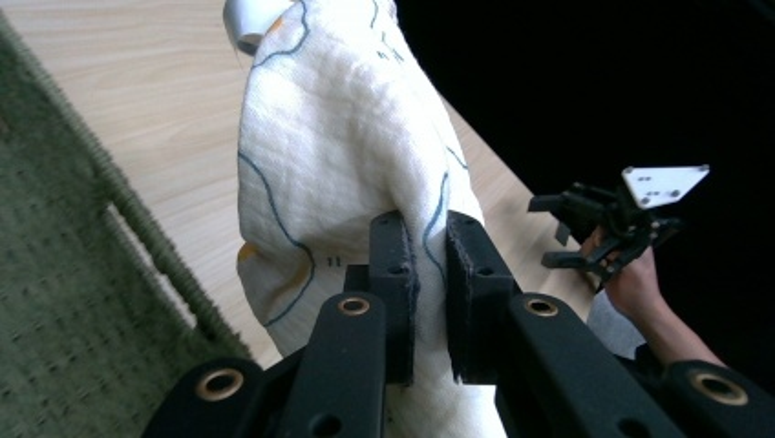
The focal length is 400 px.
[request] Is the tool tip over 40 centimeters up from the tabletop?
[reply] No
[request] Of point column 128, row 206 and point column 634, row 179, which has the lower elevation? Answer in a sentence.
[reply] It's point column 128, row 206.
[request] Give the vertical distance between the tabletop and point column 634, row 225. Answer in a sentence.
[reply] It's 11.5 centimeters up.
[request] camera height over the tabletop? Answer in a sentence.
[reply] It's 28.6 centimeters up.
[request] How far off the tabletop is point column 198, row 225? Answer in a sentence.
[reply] It's 0.0 centimeters up.
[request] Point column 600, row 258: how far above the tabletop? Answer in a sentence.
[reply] It's 8.2 centimeters up.
